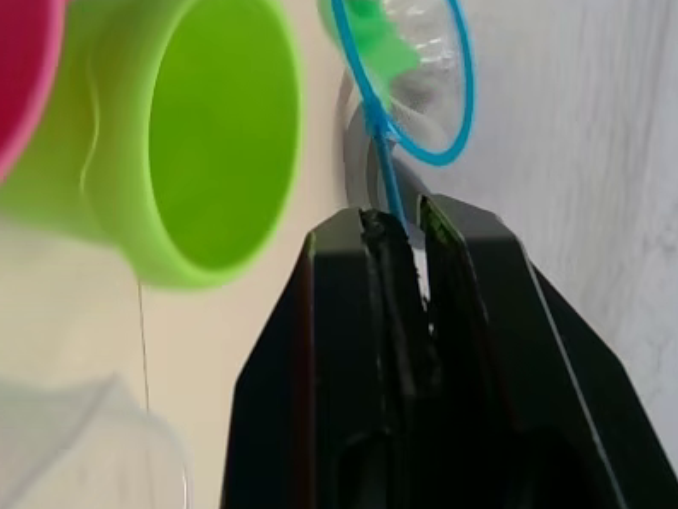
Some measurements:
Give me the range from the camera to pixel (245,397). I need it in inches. Pixel (245,397) sits about 2.6 in away.
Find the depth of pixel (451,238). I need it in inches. 2.9 in or so.
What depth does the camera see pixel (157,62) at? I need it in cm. Its depth is about 18.7 cm.
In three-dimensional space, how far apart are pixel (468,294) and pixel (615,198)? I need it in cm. That's roughly 63.2 cm.
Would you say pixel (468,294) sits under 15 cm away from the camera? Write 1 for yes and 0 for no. 1
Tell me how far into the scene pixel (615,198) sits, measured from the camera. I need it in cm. I'd say 64.3 cm.
